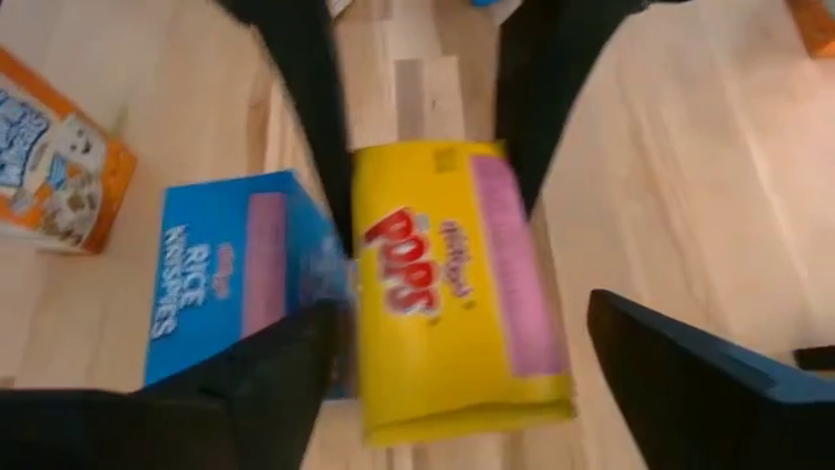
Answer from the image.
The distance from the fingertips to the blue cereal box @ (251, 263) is 2.6in.
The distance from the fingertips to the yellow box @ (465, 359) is 0.9in.
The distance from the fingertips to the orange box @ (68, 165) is 9.8in.
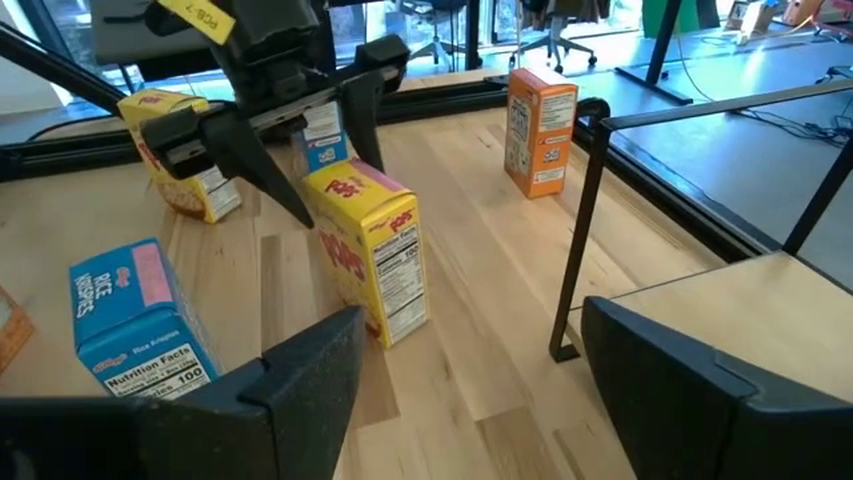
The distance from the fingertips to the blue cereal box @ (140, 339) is 6.7in.
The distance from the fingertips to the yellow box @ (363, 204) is 6.6in.
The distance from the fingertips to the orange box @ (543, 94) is 13.8in.
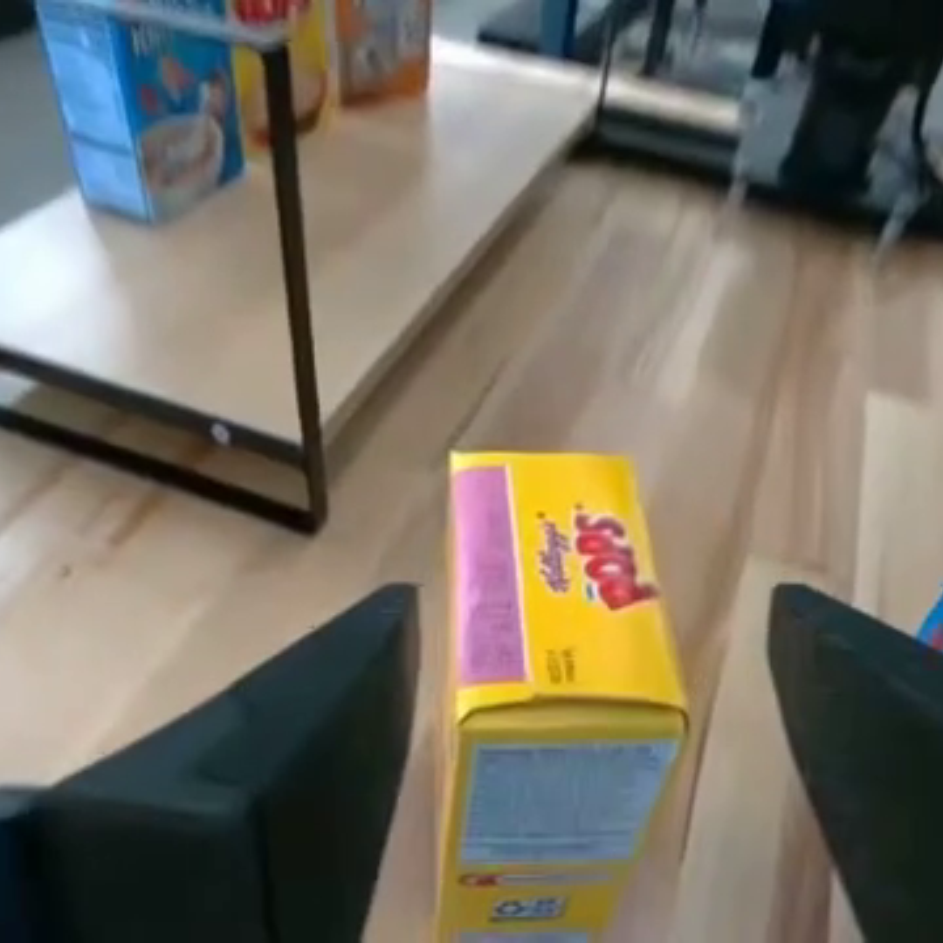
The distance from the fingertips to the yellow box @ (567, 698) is 1.5in.
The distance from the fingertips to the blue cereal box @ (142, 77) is 14.1in.
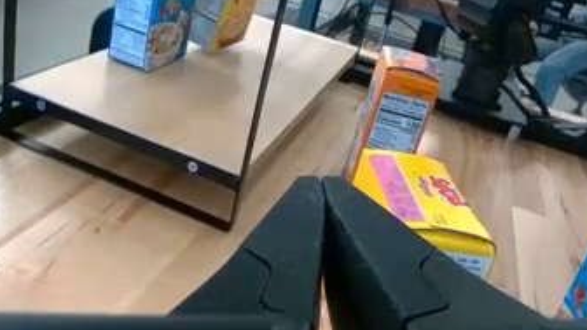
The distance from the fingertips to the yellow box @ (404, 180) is 5.9in.
